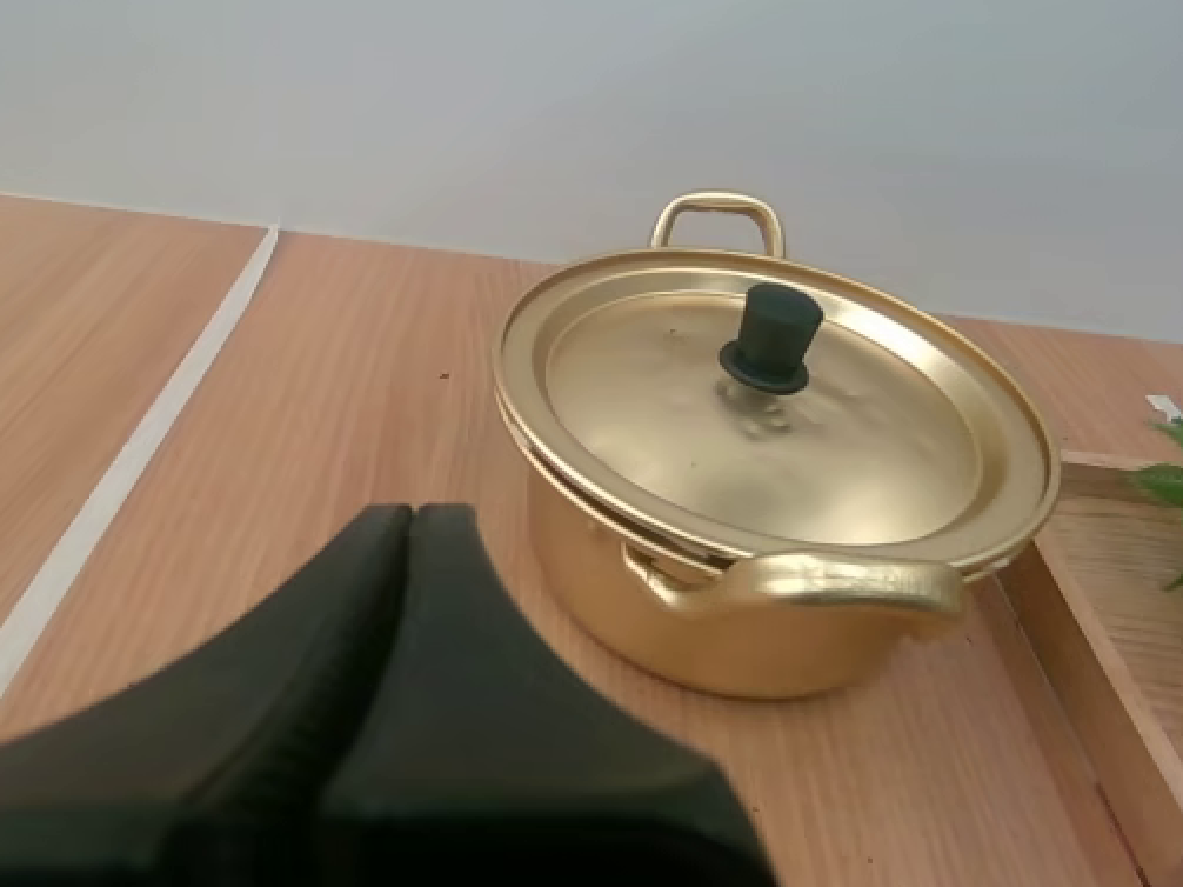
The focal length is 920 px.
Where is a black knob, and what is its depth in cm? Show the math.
Location: (782, 318)
Opposite edges: (758, 390), (784, 285)
Size in the image = √((784 - 758)² + (390 - 285)²) = 108 px
Real size ≈ 3.4 cm
Distance = focal length × real size / size in the image = 920 × 3.4 / 108 = 29.0 cm
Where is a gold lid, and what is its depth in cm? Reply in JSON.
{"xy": [913, 452], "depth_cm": 27.0}
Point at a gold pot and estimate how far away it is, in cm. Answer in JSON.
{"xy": [782, 464], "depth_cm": 25.4}
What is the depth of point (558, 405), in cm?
27.3
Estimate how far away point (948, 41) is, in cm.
42.6
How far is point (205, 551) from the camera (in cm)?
30.1
